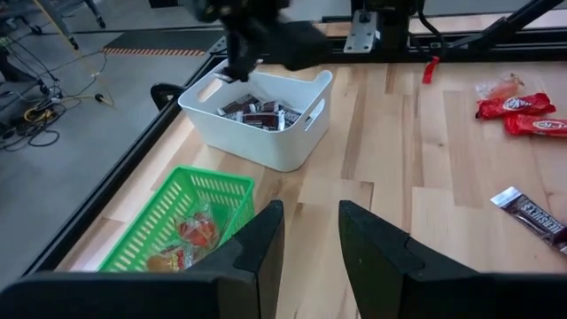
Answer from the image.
**Question:** Judging by the photo, is the green basket at (x=193, y=184) left of the gripper fingertips or right of them?
**Answer:** left

**Question:** Which lateral direction should the end effector move to line up with the red candy bar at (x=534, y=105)?
**Answer:** right

**Question:** is the red candy bar down or up from the green basket at (x=193, y=184) in the photo? one word answer
**Answer:** up

